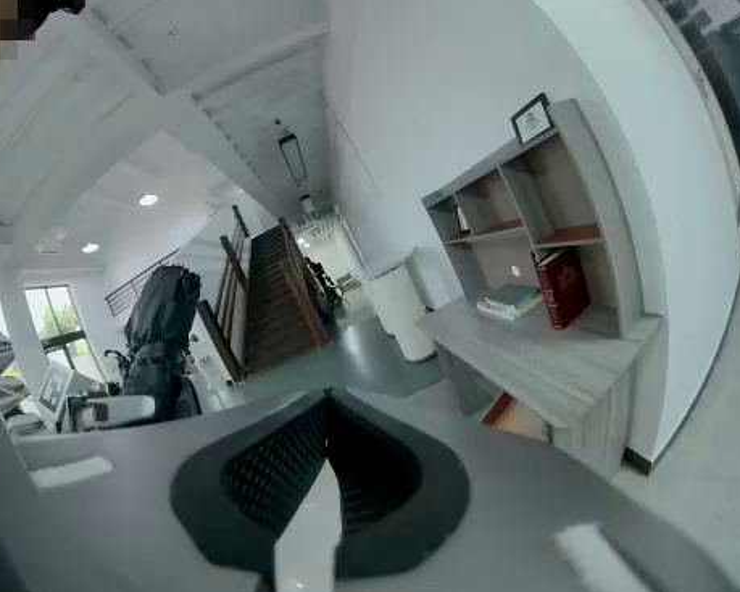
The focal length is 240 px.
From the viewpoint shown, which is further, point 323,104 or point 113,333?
point 113,333

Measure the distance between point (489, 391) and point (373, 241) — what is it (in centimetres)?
253.4

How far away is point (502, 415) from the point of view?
0.73m

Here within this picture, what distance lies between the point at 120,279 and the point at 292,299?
17.159 feet

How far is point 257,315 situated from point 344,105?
3391mm

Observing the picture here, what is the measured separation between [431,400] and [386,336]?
3.674 feet

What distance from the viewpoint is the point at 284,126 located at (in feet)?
7.26

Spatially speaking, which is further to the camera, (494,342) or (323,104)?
(323,104)

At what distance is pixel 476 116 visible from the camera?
2.510 ft

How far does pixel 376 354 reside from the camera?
2.27 metres

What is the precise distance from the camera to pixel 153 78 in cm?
79.0

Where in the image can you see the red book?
(565, 291)

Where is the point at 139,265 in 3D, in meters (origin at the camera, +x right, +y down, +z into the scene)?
(-5.672, -0.672, 4.413)

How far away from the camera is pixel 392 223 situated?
2.30 metres

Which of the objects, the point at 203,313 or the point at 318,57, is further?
the point at 203,313

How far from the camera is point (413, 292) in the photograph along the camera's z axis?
1.77m

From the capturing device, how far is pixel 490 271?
1244mm

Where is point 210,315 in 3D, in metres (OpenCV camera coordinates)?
(-2.172, 0.299, 2.905)
